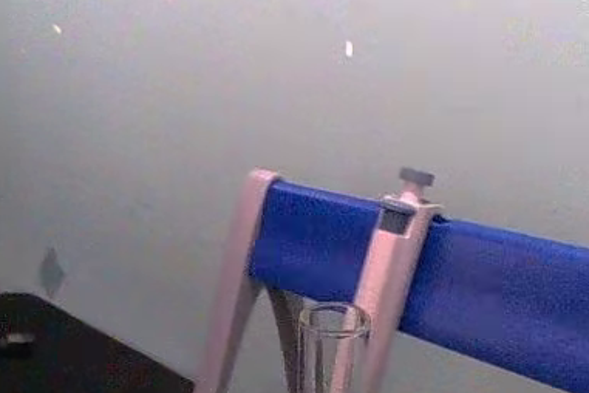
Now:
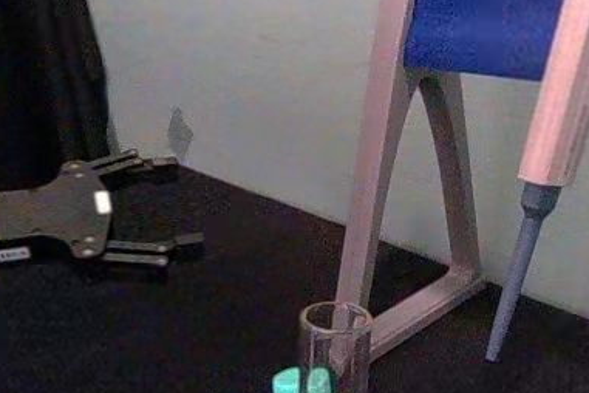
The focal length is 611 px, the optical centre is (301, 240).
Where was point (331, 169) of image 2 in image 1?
[193, 329]
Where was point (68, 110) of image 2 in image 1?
out of view
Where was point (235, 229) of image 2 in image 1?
[92, 383]
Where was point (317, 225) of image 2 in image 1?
[174, 382]
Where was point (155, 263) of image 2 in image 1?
out of view
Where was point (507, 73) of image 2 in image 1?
[329, 300]
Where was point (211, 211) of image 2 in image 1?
[71, 359]
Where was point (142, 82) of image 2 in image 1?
[19, 217]
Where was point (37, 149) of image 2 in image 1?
out of view
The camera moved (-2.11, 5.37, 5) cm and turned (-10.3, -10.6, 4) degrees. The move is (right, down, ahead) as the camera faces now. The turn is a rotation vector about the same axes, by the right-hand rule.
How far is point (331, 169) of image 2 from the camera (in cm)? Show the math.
In image 1: (193, 329)
Lens distortion: small
With the camera's turn undone = (193, 329) rotated by (10.3, 10.6, -4) degrees = (310, 221)
Disparity in y = 221 − 169 = 52 px
Pixels from centre = 221 − 240 = -19 px
Depth = (focal length × move down − pixels from centre × move ahead) / disparity = (611 × 5.37 − (-19) × 5) / 52 = (3281.07 − (-95)) / 52 = 3376.07 / 52 = 64.9 cm
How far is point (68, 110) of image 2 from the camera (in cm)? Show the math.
In image 1: out of view, so can't triangulate
Depth by eye ≈ 93.5 cm
